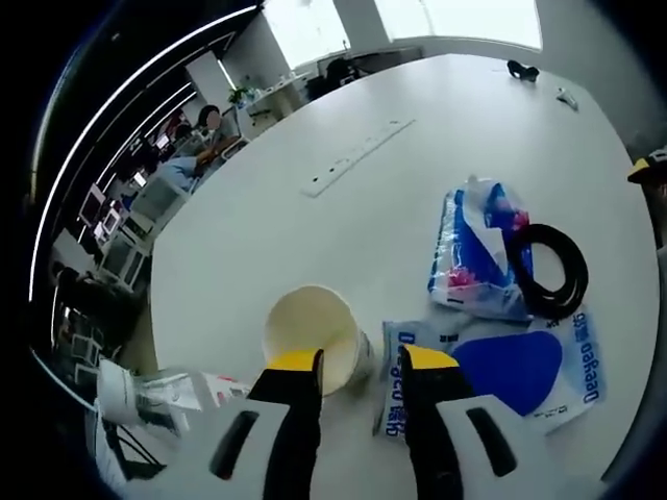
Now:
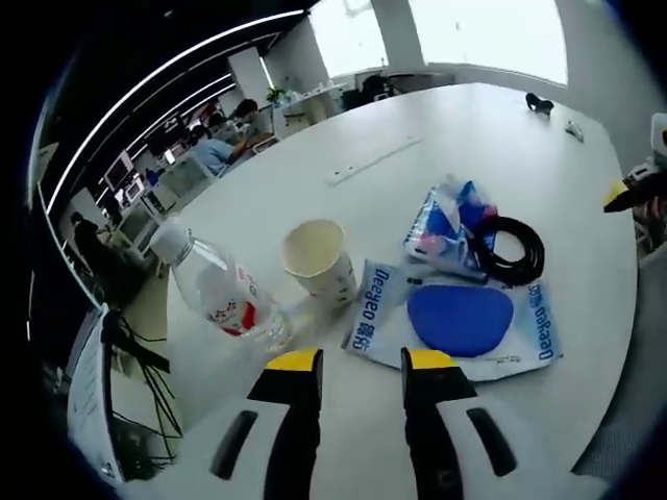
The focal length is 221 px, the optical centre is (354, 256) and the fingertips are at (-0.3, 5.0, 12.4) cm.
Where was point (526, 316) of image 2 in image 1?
[573, 355]
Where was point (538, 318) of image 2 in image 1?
[584, 355]
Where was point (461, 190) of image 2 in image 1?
[488, 195]
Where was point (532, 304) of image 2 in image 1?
[577, 338]
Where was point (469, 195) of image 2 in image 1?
[497, 200]
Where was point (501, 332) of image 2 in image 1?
[550, 382]
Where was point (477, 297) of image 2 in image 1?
[523, 345]
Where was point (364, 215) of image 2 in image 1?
[361, 238]
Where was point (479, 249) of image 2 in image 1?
[522, 282]
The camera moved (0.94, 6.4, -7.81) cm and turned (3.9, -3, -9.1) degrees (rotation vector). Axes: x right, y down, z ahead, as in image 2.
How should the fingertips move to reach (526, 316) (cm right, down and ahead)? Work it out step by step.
Match in image 1: (573, 355)
Lens distortion: too large to triangulate
Depth ~ 16.9 cm
Right of the camera ~ 17.6 cm
Down from the camera ~ 6.0 cm
From the fingertips = (right, down, depth) - fingertips = (17.6, 6.0, 16.9) - (-0.3, 5.0, 12.4) = (17.9, 1.0, 4.5) cm
If I closed now, would that point be between the fingertips? no
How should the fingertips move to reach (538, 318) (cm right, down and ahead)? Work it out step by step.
Match in image 1: (584, 355)
Lens distortion: too large to triangulate
Depth ~ 15.8 cm
Right of the camera ~ 18.4 cm
Down from the camera ~ 6.1 cm
From the fingertips = (right, down, depth) - fingertips = (18.4, 6.1, 15.8) - (-0.3, 5.0, 12.4) = (18.7, 1.1, 3.4) cm
If I closed now, would that point be between the fingertips? no
